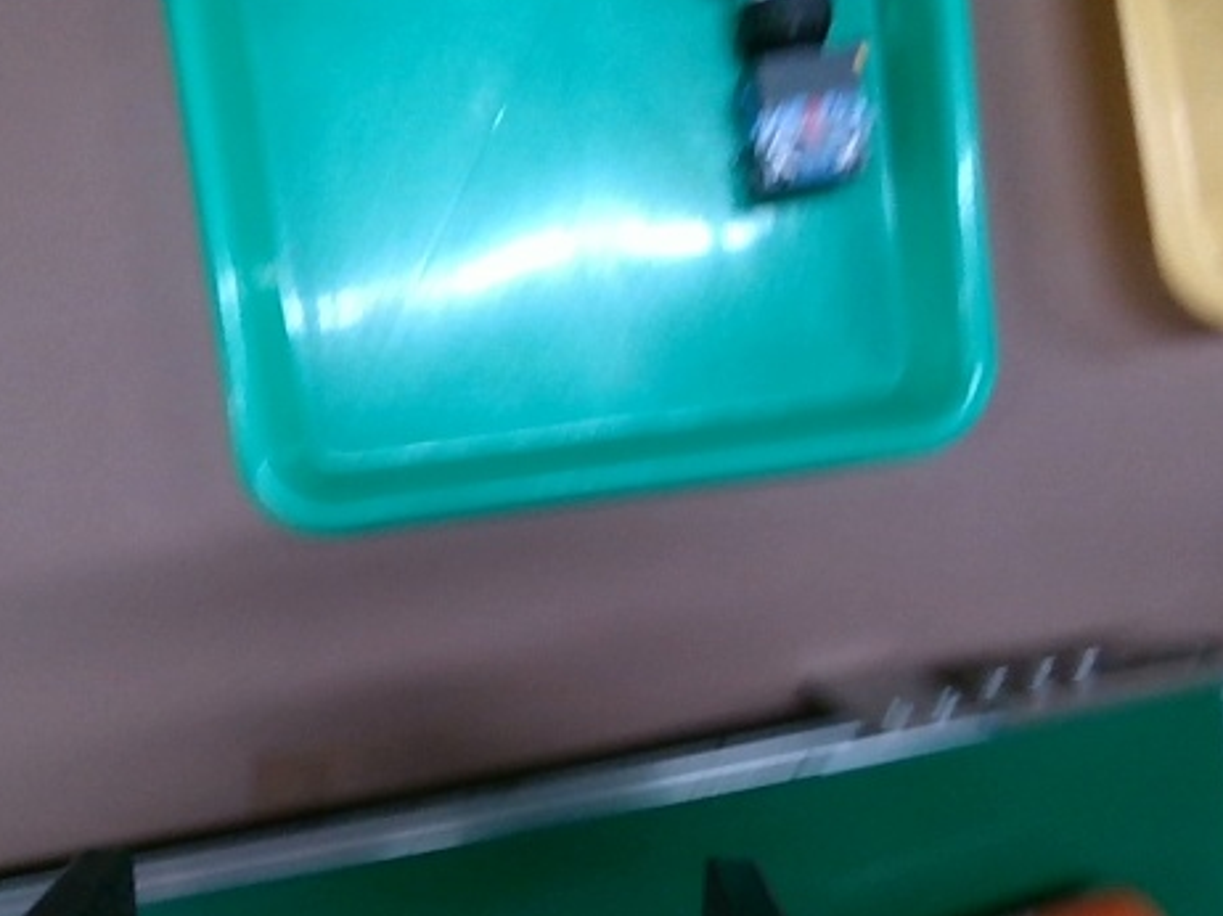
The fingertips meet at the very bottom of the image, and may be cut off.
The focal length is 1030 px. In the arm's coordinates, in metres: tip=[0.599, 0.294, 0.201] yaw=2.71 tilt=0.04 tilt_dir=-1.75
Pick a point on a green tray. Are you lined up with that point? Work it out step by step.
Green tray: pixel (504, 292)
Where the gripper would land: (466, 636)
Offset right in the image ≈ 0.015 m
Offset up in the image ≈ 0.120 m
Image right, in the arm's axes = (cos(yaw), sin(yaw)) = (cos(2.71), sin(2.71)) = (-0.908, 0.418)
Image up, in the arm's axes = (-sin(yaw), cos(yaw)) = (-0.418, -0.908)
Move = offset right × image right + offset up × image up = 0.015 × (-0.908, 0.418) + 0.120 × (-0.418, -0.908) = (-0.064, -0.103) m
Goal = tip + move = (0.599, 0.294) + (-0.064, -0.103) = (0.535, 0.191) m
Distance to move = √((-0.064)² + (-0.103)²) = 0.121 m
Lined up (within 0.02 m)? 0.121 ≥ 0.02, so no
